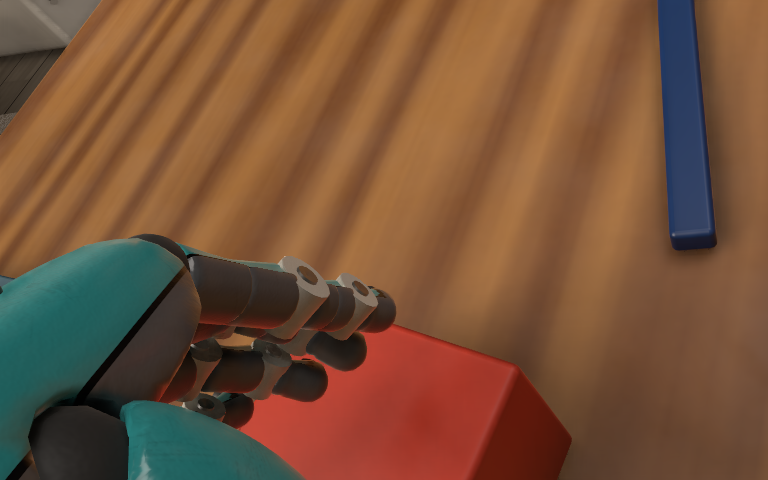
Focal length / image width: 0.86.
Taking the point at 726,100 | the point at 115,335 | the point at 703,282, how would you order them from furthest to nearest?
the point at 726,100, the point at 703,282, the point at 115,335

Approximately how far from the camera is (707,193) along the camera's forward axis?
20.4 centimetres

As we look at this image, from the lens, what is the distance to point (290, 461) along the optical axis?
16.6 cm

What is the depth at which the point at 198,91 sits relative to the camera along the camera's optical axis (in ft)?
1.320

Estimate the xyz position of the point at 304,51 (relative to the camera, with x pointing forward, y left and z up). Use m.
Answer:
(0.372, 0.045, 0.106)

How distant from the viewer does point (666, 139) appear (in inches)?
8.74

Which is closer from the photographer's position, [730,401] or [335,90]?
[730,401]

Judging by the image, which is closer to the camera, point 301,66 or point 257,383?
point 257,383

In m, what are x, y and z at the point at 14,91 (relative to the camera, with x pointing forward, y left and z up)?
(1.839, 1.028, 0.413)

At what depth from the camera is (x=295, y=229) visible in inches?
11.64

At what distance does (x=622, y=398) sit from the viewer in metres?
0.192

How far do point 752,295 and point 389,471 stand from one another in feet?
0.389

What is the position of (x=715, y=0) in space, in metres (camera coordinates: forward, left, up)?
(0.258, -0.129, 0.093)

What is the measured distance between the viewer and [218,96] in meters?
0.388

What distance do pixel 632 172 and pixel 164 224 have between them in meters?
0.230

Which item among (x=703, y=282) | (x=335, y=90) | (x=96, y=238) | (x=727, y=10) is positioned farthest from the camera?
(x=96, y=238)

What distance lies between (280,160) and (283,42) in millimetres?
98

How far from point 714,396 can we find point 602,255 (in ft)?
0.187

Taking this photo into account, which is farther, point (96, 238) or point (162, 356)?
point (96, 238)

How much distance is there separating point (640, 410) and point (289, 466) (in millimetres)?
151

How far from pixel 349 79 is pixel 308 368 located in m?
0.227

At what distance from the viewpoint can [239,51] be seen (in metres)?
0.406

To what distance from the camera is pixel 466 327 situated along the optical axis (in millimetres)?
229
